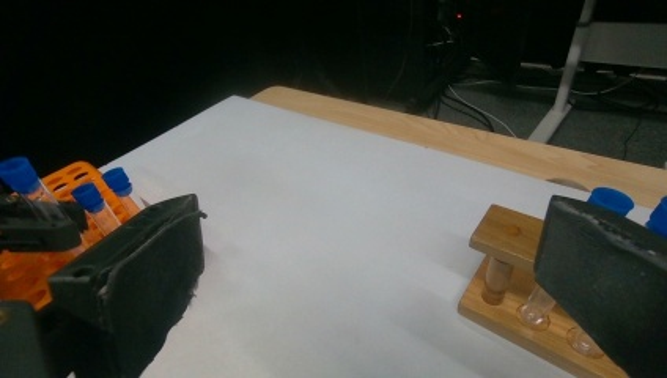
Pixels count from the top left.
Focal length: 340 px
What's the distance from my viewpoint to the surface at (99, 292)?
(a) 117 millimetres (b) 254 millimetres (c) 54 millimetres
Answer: (c) 54 millimetres
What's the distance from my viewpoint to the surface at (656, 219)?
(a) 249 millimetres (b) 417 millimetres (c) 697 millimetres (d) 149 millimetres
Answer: (d) 149 millimetres
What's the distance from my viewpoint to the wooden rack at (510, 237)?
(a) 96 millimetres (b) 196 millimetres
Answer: (b) 196 millimetres
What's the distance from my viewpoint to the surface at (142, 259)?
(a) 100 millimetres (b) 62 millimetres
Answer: (b) 62 millimetres
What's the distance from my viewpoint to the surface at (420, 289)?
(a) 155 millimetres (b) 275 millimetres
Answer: (b) 275 millimetres
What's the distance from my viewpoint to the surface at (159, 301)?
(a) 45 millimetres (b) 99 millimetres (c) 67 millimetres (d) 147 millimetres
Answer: (c) 67 millimetres
